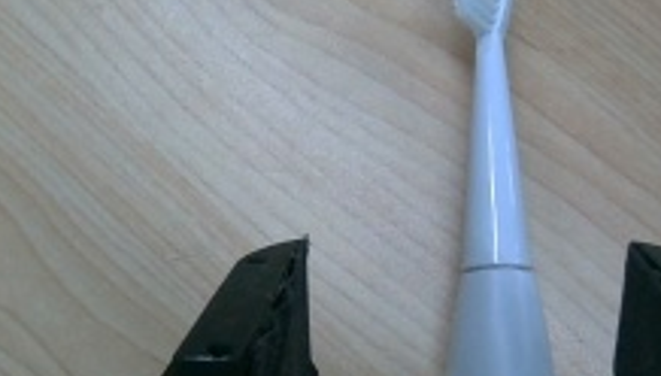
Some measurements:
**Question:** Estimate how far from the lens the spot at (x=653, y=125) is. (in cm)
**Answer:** 16.1 cm

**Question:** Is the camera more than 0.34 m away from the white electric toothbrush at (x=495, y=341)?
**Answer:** no

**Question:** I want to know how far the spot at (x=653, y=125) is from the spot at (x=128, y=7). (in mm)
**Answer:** 138 mm

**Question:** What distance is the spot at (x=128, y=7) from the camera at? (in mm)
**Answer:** 181 mm

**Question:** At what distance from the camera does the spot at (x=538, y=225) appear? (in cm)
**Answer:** 15.6 cm

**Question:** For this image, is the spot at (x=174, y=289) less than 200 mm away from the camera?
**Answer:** yes

